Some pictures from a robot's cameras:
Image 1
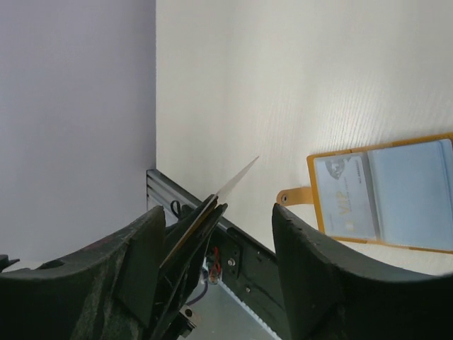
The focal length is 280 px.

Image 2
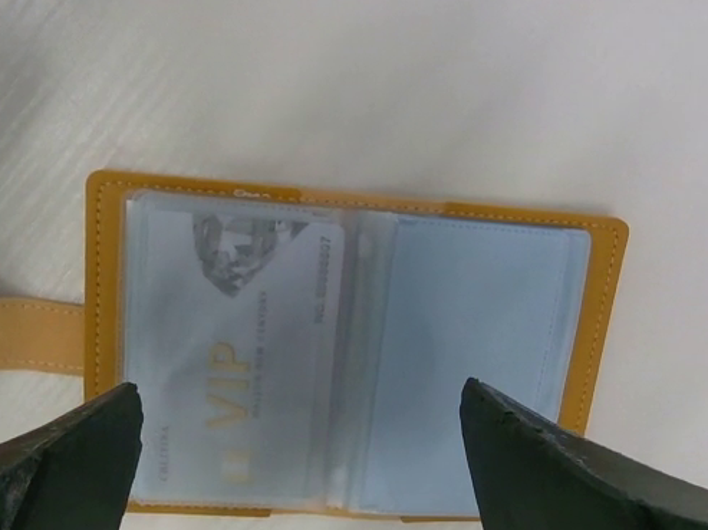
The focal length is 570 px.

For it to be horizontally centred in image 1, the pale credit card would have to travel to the left.
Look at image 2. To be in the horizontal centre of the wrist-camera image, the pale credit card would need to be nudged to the right.
